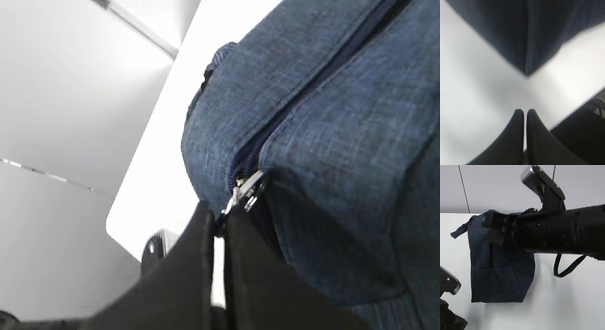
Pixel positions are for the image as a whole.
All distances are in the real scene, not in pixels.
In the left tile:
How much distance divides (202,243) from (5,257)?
0.772 m

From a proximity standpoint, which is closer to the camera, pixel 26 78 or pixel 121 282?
pixel 26 78

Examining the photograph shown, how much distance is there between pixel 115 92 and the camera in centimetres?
72.2

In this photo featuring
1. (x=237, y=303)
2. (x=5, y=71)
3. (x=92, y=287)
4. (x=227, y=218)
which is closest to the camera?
(x=237, y=303)

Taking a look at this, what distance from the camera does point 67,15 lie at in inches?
24.08

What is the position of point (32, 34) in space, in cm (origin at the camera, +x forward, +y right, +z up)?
(59.2, -32.9, 20.5)

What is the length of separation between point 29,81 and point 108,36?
6.63 inches

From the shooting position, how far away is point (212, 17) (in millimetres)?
686

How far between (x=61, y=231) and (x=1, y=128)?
265 millimetres

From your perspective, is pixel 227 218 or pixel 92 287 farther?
pixel 92 287

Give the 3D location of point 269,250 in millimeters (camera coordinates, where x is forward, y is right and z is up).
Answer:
(85, 12, -25)

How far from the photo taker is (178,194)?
0.556m

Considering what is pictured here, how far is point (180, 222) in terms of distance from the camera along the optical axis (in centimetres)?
52.9

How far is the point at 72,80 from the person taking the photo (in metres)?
0.665

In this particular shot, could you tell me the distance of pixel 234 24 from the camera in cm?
61.7

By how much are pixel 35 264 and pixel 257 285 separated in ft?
2.662

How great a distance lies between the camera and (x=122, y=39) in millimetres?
682
